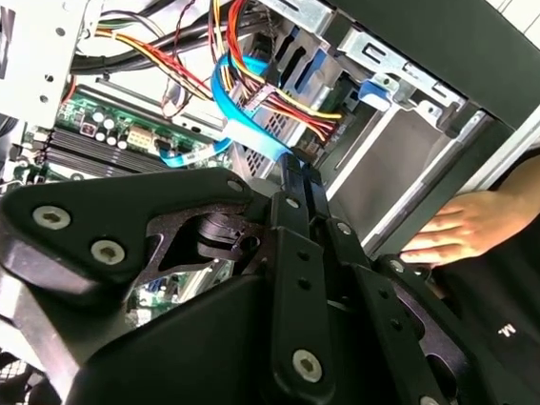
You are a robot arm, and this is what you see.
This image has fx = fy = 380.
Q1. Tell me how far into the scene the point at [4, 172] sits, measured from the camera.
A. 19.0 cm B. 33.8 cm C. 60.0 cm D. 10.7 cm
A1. B. 33.8 cm

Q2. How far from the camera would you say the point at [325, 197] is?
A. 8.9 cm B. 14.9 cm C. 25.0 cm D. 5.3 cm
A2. B. 14.9 cm

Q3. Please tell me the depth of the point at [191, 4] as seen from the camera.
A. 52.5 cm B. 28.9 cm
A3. B. 28.9 cm

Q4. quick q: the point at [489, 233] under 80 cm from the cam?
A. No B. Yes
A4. B. Yes

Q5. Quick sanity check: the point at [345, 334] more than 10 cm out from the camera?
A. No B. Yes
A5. A. No

